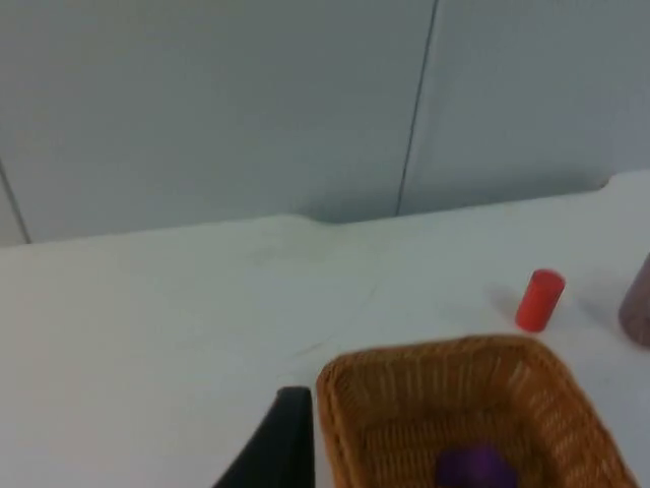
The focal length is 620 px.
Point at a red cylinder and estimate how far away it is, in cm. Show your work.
Pixel: (544, 289)
Edges: (524, 293), (554, 307)
Apparent size = √((554 − 524)² + (307 − 293)²) = 33 px
Real size ≈ 2.9 cm
Depth = focal length × real size / apparent size = 620 × 2.9 / 33 = 54.5 cm
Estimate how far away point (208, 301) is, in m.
0.607
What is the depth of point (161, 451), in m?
0.487
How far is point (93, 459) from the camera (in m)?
0.478
